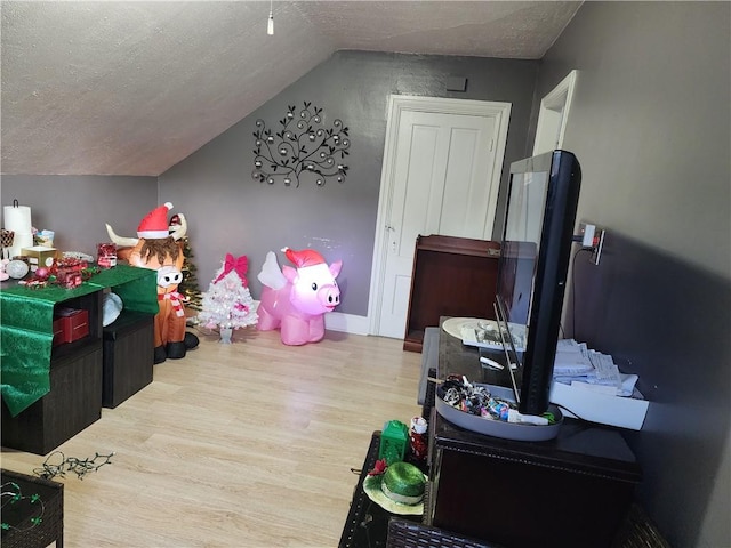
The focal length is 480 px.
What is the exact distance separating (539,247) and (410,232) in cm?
290

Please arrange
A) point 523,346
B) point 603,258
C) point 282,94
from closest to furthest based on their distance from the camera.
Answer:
point 523,346 → point 603,258 → point 282,94

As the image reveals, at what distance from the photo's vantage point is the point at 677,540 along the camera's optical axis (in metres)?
1.03

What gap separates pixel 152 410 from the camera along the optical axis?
100 inches

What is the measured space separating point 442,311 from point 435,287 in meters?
0.20

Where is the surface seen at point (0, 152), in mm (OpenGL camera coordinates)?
(-1816, 605, -2408)

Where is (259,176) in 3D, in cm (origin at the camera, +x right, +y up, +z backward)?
(-88, 81, -401)

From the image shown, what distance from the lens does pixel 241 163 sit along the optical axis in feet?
13.2

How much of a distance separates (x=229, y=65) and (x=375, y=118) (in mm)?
1282

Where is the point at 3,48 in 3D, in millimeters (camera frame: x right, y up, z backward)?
(-1336, 834, -1788)

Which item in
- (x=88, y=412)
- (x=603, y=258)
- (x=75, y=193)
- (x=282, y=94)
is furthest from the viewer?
(x=282, y=94)

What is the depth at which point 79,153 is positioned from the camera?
290 centimetres

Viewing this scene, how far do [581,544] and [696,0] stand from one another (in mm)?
1359

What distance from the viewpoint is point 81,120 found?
8.36 feet

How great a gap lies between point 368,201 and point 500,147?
1.09 m

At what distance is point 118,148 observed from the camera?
3.13 meters

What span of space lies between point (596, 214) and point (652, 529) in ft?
3.82

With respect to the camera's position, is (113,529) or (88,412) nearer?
(113,529)

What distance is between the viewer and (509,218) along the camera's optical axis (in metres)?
1.88

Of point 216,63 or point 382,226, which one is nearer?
point 216,63

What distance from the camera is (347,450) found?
7.71 ft

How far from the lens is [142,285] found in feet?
9.01
